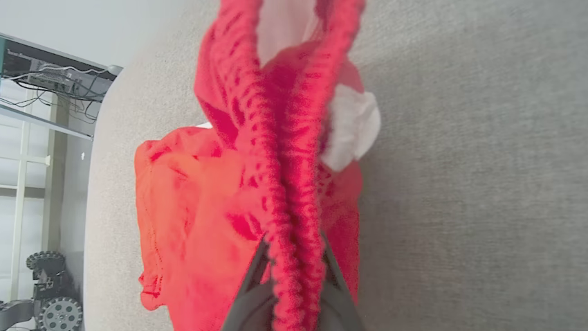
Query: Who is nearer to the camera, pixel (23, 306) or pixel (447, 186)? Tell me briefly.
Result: Pixel (447, 186) sits closer.
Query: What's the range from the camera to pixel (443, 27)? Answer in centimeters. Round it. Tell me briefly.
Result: About 15cm.
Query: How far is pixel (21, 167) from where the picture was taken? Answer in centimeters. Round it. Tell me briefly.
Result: I'd say 184cm.
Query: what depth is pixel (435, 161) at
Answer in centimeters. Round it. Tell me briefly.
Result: 14cm from the camera.
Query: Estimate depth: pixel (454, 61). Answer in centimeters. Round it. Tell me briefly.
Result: Roughly 14cm.
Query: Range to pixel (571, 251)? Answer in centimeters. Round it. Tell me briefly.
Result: That's 11cm.
